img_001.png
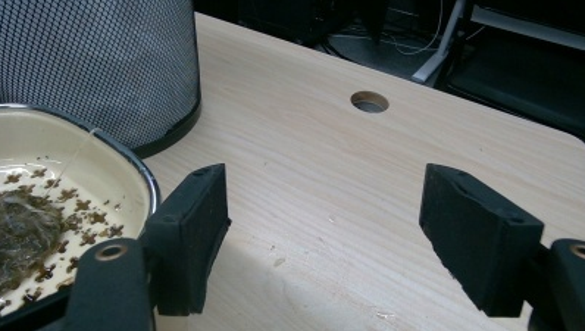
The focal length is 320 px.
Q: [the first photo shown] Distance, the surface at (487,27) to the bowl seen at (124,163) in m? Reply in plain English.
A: Taking depth into account, the surface at (487,27) and the bowl seen at (124,163) are 1.909 metres apart.
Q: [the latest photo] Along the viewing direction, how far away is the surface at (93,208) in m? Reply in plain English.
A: Measured from the camera, the surface at (93,208) is 0.153 metres away.
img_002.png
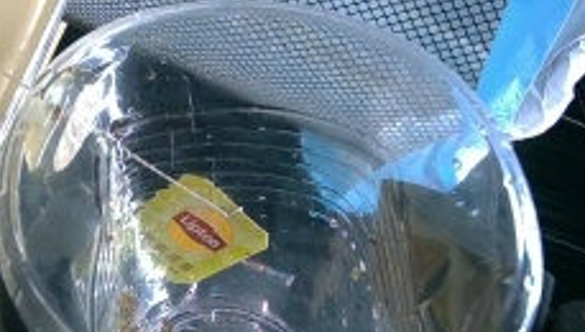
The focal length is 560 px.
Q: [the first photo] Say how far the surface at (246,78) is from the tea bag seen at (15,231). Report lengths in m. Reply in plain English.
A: In the real scene, the surface at (246,78) and the tea bag seen at (15,231) are separated by 0.339 metres, point to point.
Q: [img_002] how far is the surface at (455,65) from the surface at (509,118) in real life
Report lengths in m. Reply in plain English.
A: The estimated distance from the surface at (455,65) to the surface at (509,118) is 0.034 metres.
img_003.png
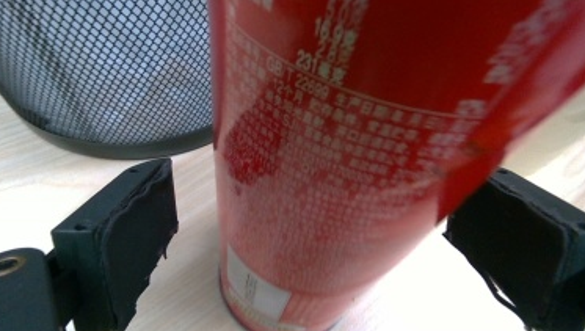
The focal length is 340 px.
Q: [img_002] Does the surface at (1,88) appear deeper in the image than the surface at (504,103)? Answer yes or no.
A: No
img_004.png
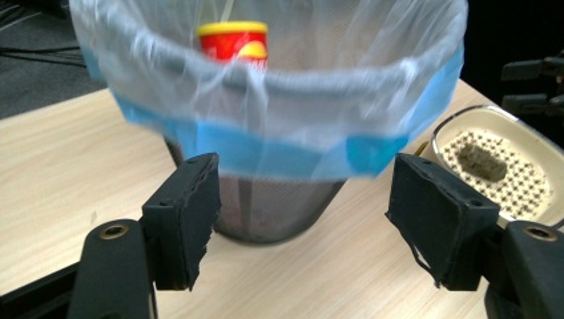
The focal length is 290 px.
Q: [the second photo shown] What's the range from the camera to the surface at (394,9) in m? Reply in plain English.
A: The depth at the surface at (394,9) is 0.209 metres.
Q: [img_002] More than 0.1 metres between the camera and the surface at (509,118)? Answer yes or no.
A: Yes
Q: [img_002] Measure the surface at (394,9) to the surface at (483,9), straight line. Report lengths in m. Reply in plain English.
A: The distance separating the surface at (394,9) and the surface at (483,9) is roughly 0.029 metres.
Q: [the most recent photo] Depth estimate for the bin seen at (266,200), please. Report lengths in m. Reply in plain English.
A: The camera sees the bin seen at (266,200) at a depth of 0.248 metres.
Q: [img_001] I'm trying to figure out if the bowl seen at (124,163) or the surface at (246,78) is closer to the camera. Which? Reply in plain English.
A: Of the bowl seen at (124,163) and the surface at (246,78), the shallower in depth is the bowl seen at (124,163).
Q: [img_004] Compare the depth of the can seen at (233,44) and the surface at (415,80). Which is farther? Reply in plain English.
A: Of the can seen at (233,44) and the surface at (415,80), the one with the larger depth is the can seen at (233,44).
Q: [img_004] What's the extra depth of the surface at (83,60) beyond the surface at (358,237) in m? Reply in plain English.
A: The camera's distance to the surface at (83,60) is greater than its distance to the surface at (358,237) by 1.019 metres.
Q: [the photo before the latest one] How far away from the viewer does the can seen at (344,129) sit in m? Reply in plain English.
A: The camera's distance to the can seen at (344,129) comes out to 0.057 metres.
